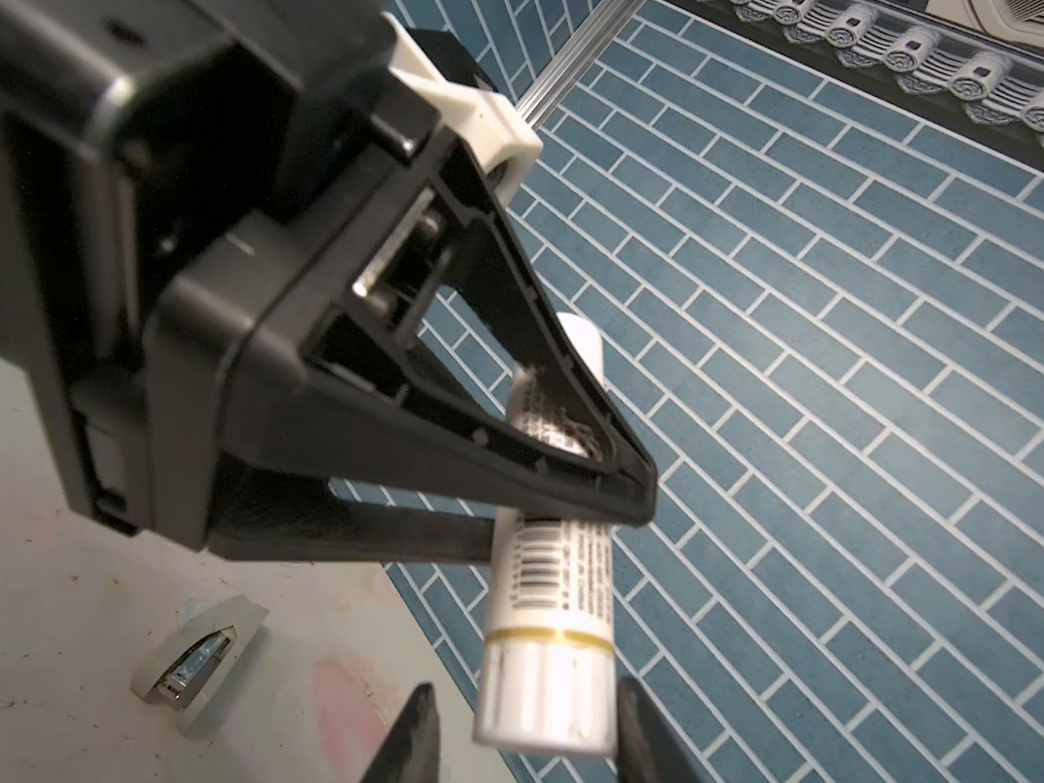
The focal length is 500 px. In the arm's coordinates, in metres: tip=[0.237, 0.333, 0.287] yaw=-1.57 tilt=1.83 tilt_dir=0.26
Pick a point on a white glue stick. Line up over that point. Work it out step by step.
White glue stick: at (548, 651)
Spot straight below the gripper: (513, 705)
Error right in the image ≈ -0.005 m (measured in the arm's xy plane; from this camera angle, the point appears right of the landing spot)
Error up in the image ≈ -0.007 m (measured in the arm's xy plane; from this camera angle, the point appears above the landing spot)
Image right, in the arm's axes = (cos(yaw), sin(yaw)) = (cos(-1.57), sin(-1.57)) = (0.001, -1.000)
Image up, in the arm's axes = (-sin(yaw), cos(yaw)) = (1.000, 0.001)
Move = error right * image right + error up * image up = -0.005 * (0.001, -1.000) + (-0.007) * (1.000, 0.001) = (-0.007, 0.005) m
Goal = tip + move = (0.237, 0.333) + (-0.007, 0.005) = (0.230, 0.338) m
Length of the move = sqrt((-0.007)^2 + 0.005^2) = 0.009 m
Lined up before the move (within 0.02 m)? 0.009 < 0.02, so yes
